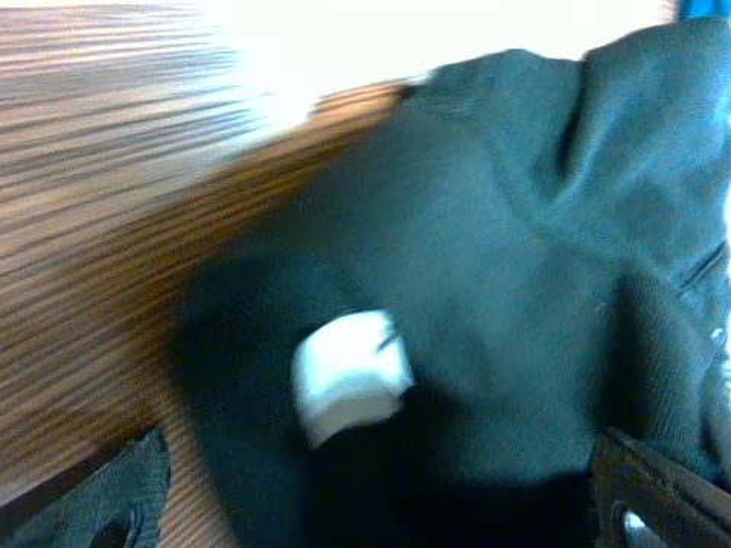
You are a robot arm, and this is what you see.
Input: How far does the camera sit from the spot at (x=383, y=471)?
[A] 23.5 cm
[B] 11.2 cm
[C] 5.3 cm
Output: B
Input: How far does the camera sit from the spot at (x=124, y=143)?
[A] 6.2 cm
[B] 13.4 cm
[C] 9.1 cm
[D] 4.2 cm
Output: C
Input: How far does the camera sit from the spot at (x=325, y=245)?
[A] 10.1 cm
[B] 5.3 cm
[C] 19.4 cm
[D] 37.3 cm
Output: A
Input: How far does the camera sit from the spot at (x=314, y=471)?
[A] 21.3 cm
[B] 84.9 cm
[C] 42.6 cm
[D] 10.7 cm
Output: D
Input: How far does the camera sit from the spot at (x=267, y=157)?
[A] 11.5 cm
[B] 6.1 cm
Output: A
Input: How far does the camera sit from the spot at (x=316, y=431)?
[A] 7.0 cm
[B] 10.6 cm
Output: B
